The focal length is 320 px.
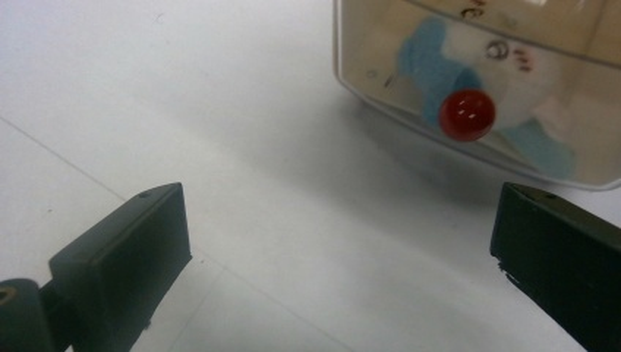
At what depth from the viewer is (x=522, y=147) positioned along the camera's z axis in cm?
13.4

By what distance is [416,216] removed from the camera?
0.486 ft

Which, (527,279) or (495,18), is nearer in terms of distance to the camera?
(527,279)

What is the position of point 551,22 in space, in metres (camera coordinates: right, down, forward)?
(0.125, -0.079, 0.163)

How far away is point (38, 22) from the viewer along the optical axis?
0.232 meters

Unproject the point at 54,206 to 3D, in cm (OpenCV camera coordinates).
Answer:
(-13.5, 1.6, 16.7)

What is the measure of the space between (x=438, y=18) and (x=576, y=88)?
0.254 feet

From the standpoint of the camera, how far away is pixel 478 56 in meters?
0.119

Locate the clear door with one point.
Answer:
(514, 88)

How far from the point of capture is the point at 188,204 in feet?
0.526

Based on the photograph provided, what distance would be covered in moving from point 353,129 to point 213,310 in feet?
0.363

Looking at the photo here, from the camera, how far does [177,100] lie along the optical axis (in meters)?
0.190

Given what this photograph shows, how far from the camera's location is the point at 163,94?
193mm

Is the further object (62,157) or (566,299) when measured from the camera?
(62,157)

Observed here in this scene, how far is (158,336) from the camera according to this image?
136mm

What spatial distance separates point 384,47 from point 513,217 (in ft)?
0.362

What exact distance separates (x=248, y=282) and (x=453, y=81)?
0.119 meters
